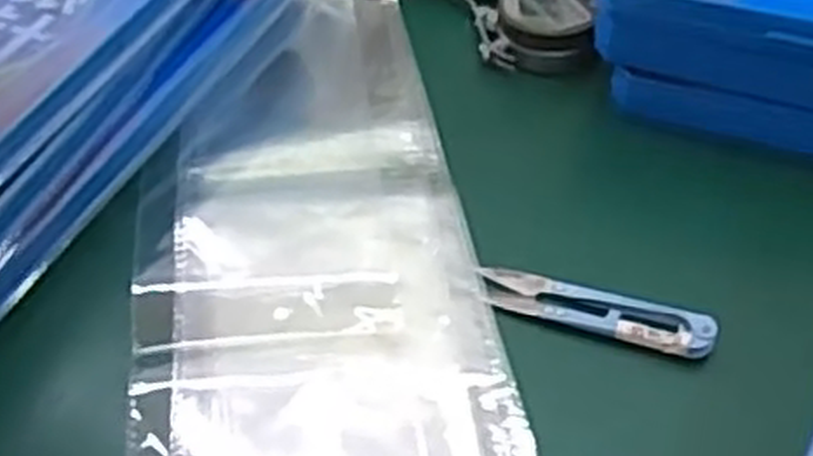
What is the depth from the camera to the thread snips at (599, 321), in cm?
44.2
